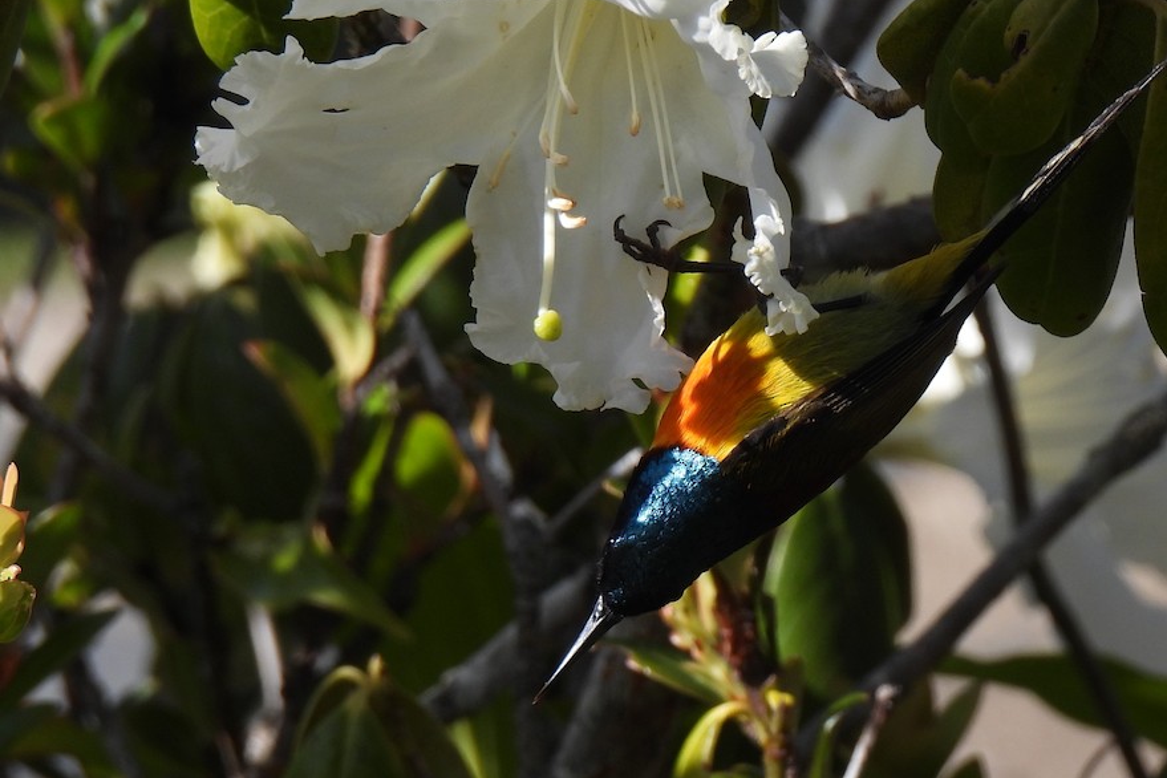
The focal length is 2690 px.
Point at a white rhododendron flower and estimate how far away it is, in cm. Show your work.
Location: (534, 124)
Edge pixels: (238, 61), (778, 181)
Size in the image = sqrt((778 - 238)^2 + (181 - 61)^2) = 553 px
True size ≈ 7.9 cm
Depth = focal length * true size / size in the image = 2690 * 7.9 / 553 = 38.4 cm
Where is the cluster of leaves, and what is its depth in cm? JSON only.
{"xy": [1042, 96], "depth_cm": 37.3}
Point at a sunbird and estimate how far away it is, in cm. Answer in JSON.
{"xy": [799, 402], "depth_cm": 37.3}
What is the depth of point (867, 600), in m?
0.56
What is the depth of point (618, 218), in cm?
39.2
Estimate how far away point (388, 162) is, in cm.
38.9
